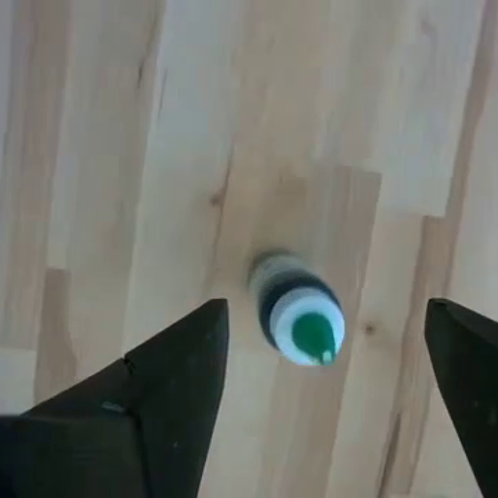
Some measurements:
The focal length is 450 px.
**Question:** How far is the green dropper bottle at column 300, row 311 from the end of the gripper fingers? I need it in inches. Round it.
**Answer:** roughly 2 inches

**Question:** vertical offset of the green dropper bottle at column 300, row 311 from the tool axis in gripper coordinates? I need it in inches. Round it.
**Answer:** down by 1 inch

